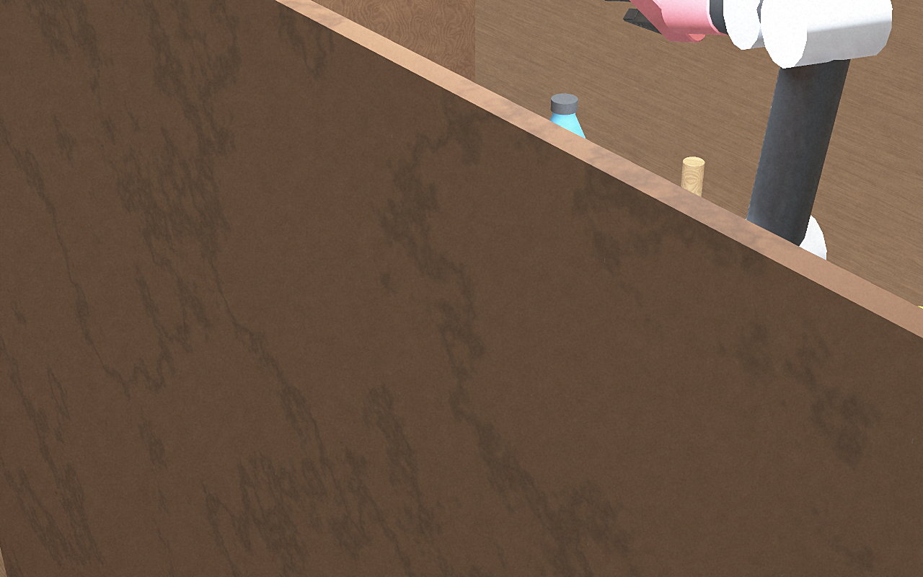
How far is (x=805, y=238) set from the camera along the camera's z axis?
1.353 m

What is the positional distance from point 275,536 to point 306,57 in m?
0.530

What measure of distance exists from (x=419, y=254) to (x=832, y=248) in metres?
2.719

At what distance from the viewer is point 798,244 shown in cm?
134.5

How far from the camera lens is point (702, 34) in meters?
1.561

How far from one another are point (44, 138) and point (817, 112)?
2.657 ft

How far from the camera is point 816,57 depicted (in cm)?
119.4

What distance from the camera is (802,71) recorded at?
4.005ft

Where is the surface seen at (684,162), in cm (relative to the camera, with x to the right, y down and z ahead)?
(27.1, -15.3, 168.6)

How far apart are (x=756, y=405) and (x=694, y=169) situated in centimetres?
100.3

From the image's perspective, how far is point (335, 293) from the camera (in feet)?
3.451

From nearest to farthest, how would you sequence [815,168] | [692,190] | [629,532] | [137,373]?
[629,532] → [815,168] → [137,373] → [692,190]

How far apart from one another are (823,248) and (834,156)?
2.686 meters

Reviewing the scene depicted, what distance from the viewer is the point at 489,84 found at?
4.382 m

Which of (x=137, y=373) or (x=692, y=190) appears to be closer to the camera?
(x=137, y=373)

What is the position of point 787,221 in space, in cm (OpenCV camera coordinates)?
(31.0, -6.4, 131.9)

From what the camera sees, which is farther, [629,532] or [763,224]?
[763,224]

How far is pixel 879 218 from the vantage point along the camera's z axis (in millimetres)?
3610

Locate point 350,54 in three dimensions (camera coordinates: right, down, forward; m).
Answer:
(-0.074, -0.155, 0.922)

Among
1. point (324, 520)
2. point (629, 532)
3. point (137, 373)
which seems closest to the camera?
point (629, 532)

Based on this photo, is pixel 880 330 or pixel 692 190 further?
pixel 692 190

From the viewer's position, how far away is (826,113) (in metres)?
1.247

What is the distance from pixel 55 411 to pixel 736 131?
2696 mm
